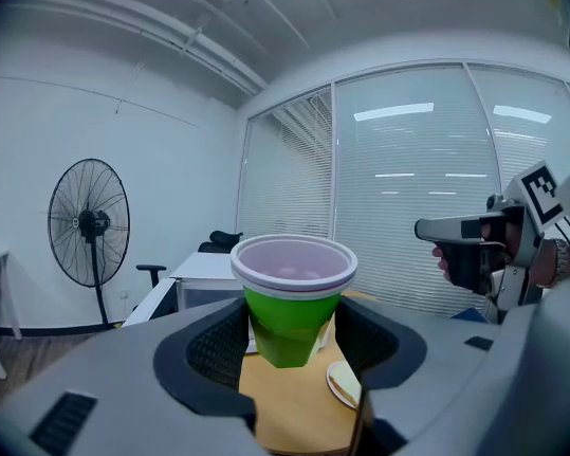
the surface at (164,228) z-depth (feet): 4.8
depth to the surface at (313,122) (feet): 4.3
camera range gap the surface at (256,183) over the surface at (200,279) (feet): 4.5
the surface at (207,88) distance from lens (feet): 5.3
